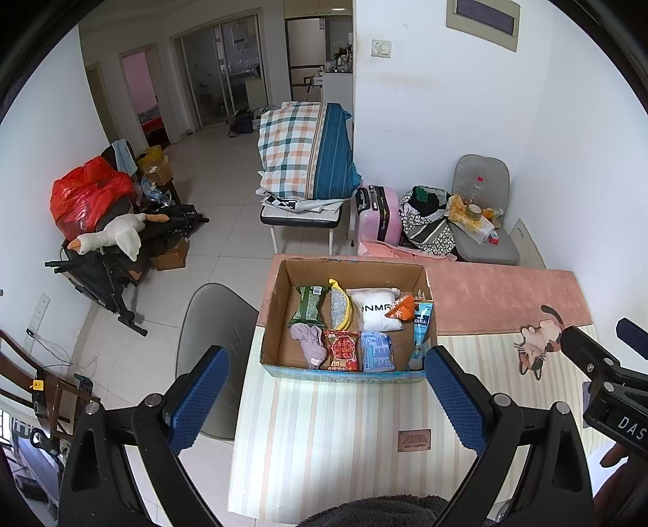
Depth reading at pixel 220,76 (meters)? No need to be exact. Number only. Answer: 2.9
Depth reading at pixel 208,247 (meters)? No need to be exact. Number only. Answer: 1.8
Depth reading at pixel 471,304 (meters)? No need to be exact. Number only. Answer: 0.6
Depth reading at pixel 374,223 (meters)? No need to be exact. Number only. Answer: 1.2
Depth reading at pixel 479,296 (meters)? No need to be exact. Number only. Answer: 0.6
Depth reading at pixel 142,162 (meters)? No need to be exact. Number only. Answer: 2.3
Estimate the distance that separates pixel 452,375 and pixel 142,162. Give it in meters. No need to be exact. Number only. Answer: 3.6
what is distance between pixel 374,223 and pixel 208,247
Give it in meters. No need to be exact. Number only. Answer: 1.3
